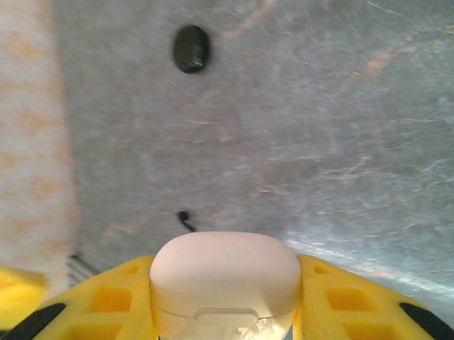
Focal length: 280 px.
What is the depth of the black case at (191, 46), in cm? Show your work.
Physical size ≈ 4.7 cm
Edge pixels: (191, 25), (191, 73)
Size in the image = 73 - 25 = 48 px
Depth = focal length × physical size / size in the image = 280 × 4.7 / 48 = 27.4 cm
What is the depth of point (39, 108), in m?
0.579
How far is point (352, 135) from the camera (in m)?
0.224
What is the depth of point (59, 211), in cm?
63.8
